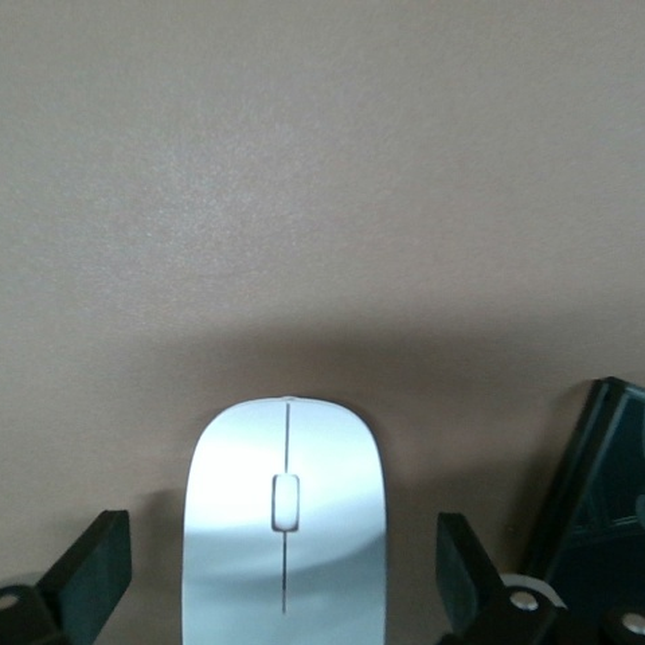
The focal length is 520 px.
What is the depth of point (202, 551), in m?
0.146
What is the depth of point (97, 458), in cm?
16.5
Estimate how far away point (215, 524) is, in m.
0.148
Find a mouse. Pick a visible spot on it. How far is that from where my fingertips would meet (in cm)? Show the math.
Where the fingertips would meet: pixel (284, 525), depth: about 16.4 cm
Mouse: pixel (284, 554), depth: about 14.6 cm
Ahead = object depth - fingertip depth = 14.6 - 16.4 = -1.8 cm
Right of the fingertips: about 0.1 cm
Down from the fingertips: about 0.1 cm
Straight-line distance = sqrt(ahead^2 + right^2 + down^2) = sqrt((-1.8)^2 + 0.1^2 + 0.1^2) = 1.8 cm
